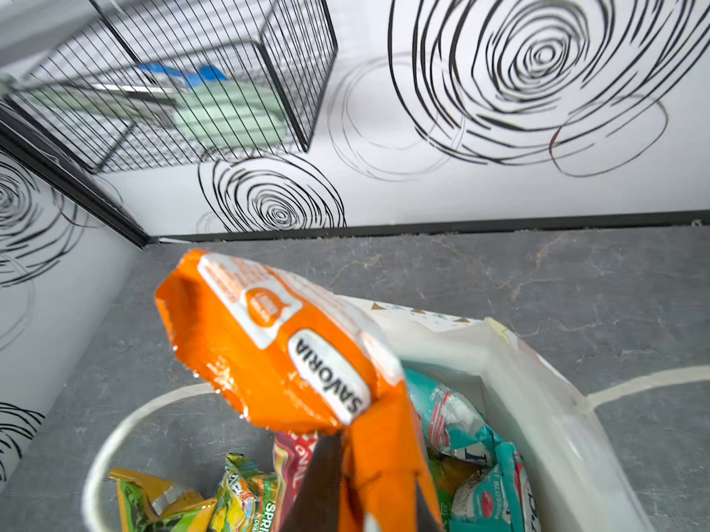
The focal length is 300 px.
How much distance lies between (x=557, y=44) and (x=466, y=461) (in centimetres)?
43.6

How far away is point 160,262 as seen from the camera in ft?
2.34

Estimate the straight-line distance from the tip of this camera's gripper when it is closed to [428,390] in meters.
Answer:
0.23

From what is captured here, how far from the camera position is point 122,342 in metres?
0.62

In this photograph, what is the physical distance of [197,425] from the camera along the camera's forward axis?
1.579 ft

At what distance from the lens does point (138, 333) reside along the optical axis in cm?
61.8

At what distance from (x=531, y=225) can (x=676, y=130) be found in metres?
0.20

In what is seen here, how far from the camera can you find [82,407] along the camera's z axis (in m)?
0.56

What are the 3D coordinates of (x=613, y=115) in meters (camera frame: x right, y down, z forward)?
(0.322, -0.176, 0.367)

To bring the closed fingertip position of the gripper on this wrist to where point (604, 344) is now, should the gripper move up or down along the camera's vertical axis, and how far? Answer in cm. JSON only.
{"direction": "down", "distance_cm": 4.4}

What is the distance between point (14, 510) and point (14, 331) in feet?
0.95

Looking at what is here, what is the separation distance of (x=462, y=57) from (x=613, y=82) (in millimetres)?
174

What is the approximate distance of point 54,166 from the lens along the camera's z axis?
628 millimetres

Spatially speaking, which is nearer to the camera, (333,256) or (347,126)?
(347,126)

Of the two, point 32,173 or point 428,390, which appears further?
point 32,173

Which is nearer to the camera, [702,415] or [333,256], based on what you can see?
[702,415]

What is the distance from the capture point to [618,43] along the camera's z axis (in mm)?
312

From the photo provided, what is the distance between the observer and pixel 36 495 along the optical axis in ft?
1.64

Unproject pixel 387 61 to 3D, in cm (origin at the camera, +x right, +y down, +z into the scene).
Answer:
(4.1, -23.8, 37.1)

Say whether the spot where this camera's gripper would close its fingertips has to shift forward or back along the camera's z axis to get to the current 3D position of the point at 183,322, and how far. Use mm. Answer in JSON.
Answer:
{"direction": "back", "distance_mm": 20}

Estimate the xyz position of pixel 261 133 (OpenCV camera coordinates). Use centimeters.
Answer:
(-8.1, -10.7, 25.8)

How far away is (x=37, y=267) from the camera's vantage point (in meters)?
0.62

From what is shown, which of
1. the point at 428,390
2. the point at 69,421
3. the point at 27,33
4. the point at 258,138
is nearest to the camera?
the point at 258,138

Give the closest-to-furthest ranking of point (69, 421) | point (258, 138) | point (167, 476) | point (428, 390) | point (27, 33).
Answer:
point (167, 476)
point (258, 138)
point (428, 390)
point (27, 33)
point (69, 421)

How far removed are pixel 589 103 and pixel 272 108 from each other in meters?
0.38

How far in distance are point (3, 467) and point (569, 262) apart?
3.491 ft

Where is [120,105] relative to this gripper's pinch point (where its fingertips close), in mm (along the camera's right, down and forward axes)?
(-206, -181, 166)
